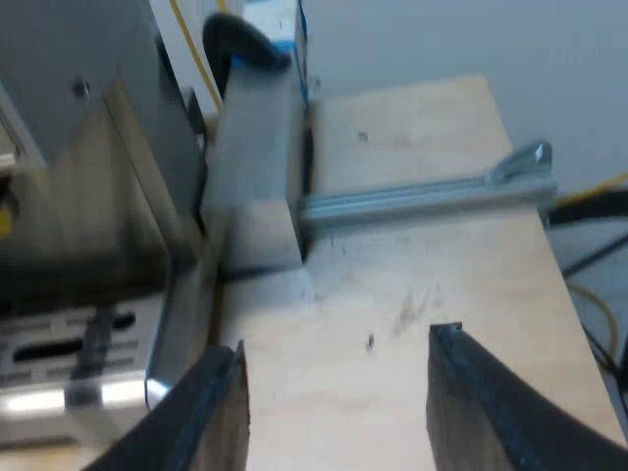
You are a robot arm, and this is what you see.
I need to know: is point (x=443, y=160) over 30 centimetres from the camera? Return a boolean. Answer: True
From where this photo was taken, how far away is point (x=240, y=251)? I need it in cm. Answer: 54.5
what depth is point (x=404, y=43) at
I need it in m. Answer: 1.176
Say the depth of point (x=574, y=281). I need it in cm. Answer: 156.0
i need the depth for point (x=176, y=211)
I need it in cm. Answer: 48.1
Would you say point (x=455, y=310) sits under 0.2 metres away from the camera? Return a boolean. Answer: False
